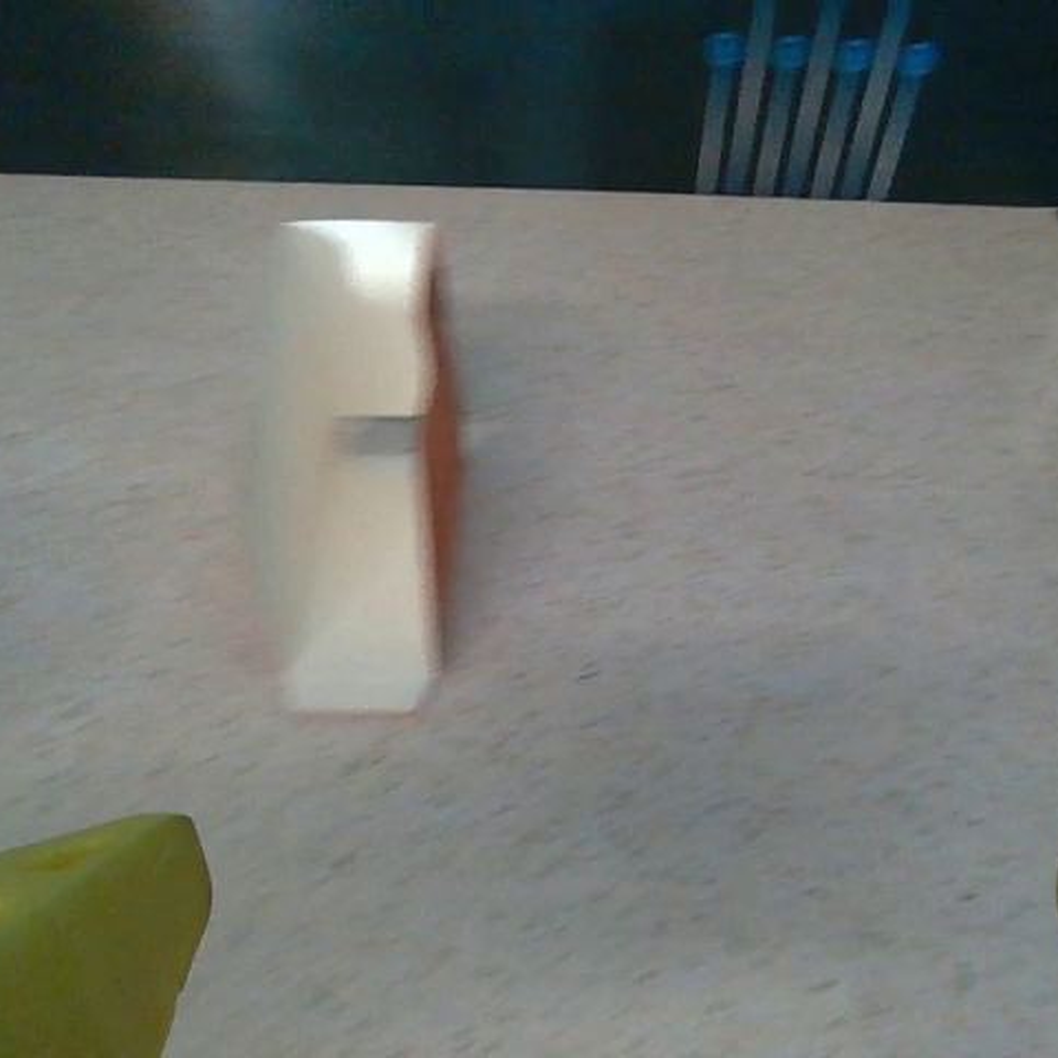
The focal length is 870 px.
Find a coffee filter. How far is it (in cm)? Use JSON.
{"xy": [351, 474], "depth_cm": 36.2}
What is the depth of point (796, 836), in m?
0.280
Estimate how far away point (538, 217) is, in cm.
51.1
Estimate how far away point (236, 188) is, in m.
0.511
